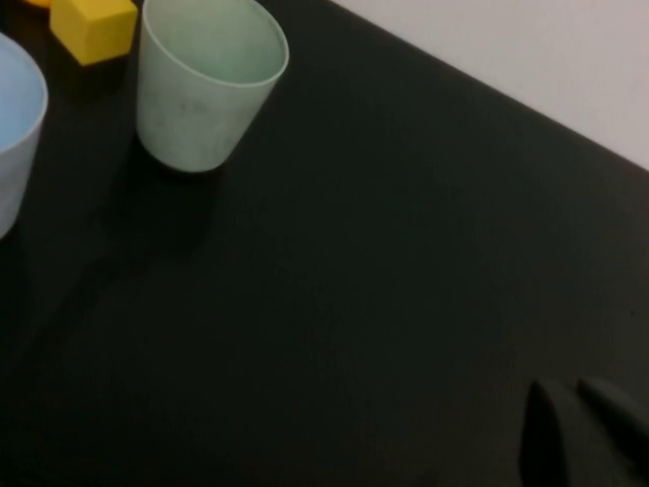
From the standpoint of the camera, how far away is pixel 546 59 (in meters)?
0.597

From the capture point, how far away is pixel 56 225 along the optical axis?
32.9 cm

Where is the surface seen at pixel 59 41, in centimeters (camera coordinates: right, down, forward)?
(-17.1, -13.1, 40.5)

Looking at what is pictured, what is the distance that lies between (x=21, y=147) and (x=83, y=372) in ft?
0.361

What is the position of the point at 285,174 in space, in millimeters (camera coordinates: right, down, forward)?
(-26, -47, 425)

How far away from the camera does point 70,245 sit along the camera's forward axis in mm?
326

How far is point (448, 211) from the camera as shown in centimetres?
47.7

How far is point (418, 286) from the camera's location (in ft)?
1.372

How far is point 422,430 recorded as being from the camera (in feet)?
1.169

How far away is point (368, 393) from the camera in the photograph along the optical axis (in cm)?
35.4

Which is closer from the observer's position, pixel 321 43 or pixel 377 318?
pixel 377 318

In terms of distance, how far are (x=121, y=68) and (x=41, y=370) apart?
21.7cm

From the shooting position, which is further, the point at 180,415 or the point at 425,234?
the point at 425,234

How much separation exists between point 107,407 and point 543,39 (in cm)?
49.8

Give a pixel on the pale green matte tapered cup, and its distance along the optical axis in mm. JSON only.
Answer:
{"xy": [207, 79], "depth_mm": 316}

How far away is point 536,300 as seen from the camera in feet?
1.511

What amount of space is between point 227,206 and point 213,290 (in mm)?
63

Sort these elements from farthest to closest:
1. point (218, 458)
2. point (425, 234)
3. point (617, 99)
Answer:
point (617, 99) > point (425, 234) > point (218, 458)
